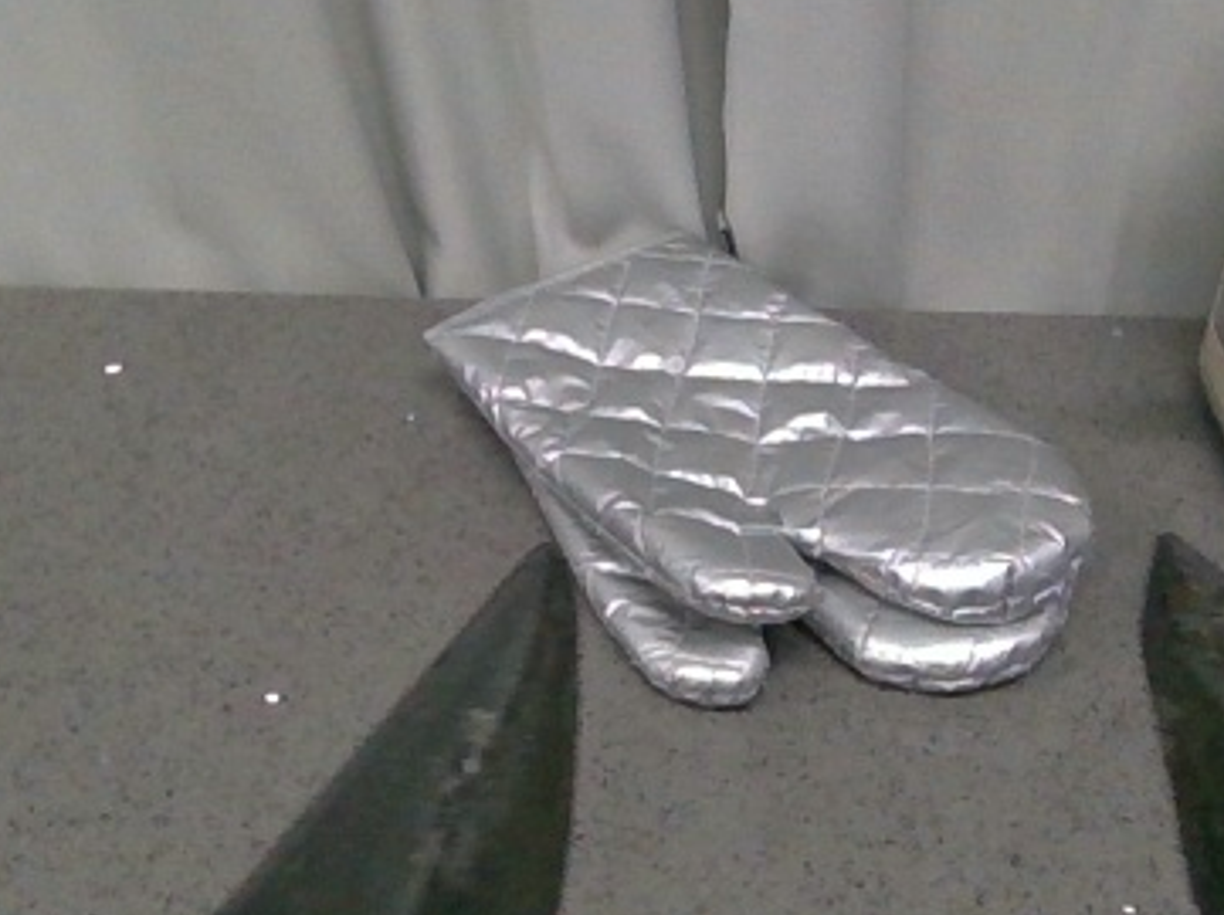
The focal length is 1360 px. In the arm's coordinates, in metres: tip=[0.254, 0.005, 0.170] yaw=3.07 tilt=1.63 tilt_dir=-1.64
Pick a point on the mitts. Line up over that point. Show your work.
Mitts: at (764, 462)
Spot straight below the gripper: below the image
Gap right in the image ≈ 0.018 m
Gap up in the image ≈ 0.368 m
Image right, in the arm's axes = (cos(yaw), sin(yaw)) = (cos(3.07), sin(3.07)) = (-0.997, 0.072)
Image up, in the arm's axes = (-sin(yaw), cos(yaw)) = (-0.072, -0.997)
Move = gap right × image right + gap up × image up = 0.018 × (-0.997, 0.072) + 0.368 × (-0.072, -0.997) = (-0.044, -0.366) m
Goal = tip + move = (0.254, 0.005) + (-0.044, -0.366) = (0.210, -0.361) m
Length of the move = √((-0.044)² + (-0.366)²) = 0.369 m
Lined up already (within 0.02 m)? 0.369 ≥ 0.02, so no
